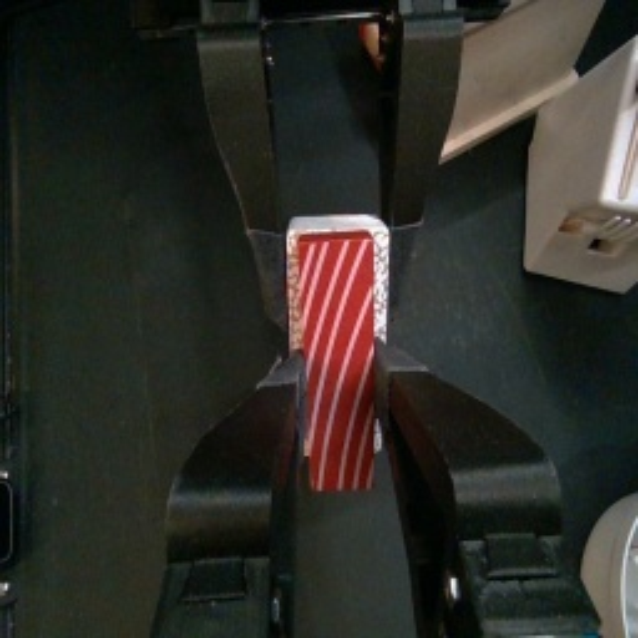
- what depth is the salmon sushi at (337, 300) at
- 0.128 meters
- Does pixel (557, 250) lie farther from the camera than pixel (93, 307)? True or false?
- false
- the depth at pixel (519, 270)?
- 0.295 meters
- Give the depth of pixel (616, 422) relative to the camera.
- 0.257 meters
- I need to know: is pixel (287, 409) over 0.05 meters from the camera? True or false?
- true
